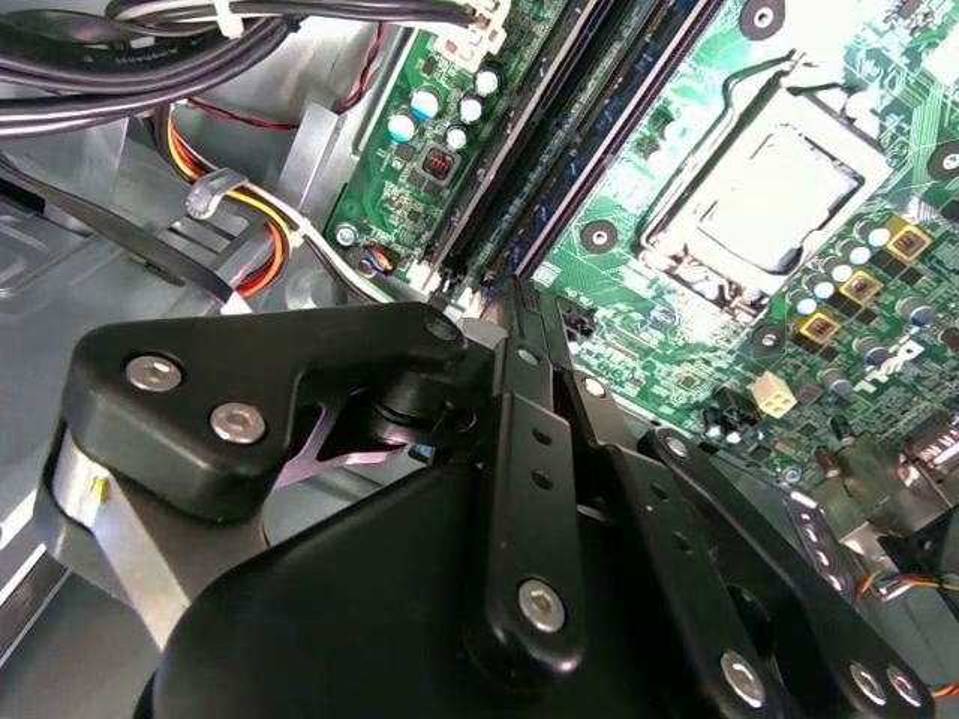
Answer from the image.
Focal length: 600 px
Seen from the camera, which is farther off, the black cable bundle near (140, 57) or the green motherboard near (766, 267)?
The green motherboard
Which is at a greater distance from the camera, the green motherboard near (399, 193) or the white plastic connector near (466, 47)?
The green motherboard
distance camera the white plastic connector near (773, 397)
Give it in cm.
21.6 centimetres
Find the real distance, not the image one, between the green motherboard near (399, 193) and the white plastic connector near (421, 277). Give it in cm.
2.9 centimetres
